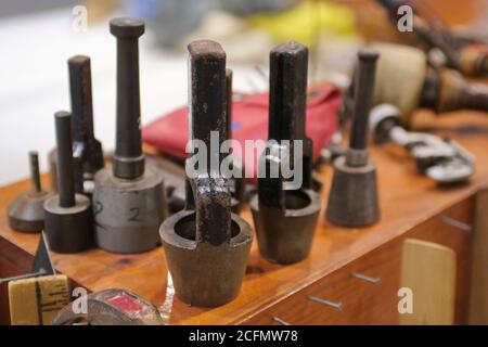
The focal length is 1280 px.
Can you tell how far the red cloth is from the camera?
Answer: 93.0 cm
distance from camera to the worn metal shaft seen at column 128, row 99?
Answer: 78.7 cm
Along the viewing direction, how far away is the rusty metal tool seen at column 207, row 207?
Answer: 72.4 cm
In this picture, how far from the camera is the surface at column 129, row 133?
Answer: 79.5 cm
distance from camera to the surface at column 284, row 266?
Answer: 81.0 cm
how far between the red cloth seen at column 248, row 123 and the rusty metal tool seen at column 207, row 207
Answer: 21.4 cm
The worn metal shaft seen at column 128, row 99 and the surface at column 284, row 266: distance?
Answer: 14.4 cm
